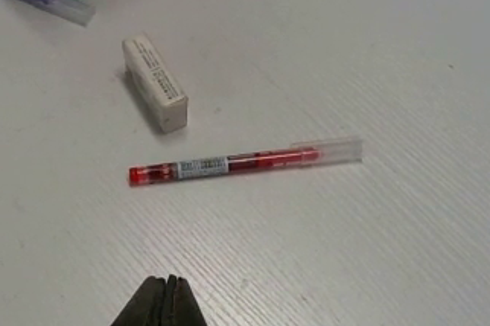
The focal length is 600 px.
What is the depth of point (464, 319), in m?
0.324
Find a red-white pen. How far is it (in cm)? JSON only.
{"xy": [332, 150], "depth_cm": 35.9}
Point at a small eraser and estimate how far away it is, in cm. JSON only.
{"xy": [166, 102], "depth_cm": 34.0}
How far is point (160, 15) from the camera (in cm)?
40.2
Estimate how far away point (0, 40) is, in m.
0.392
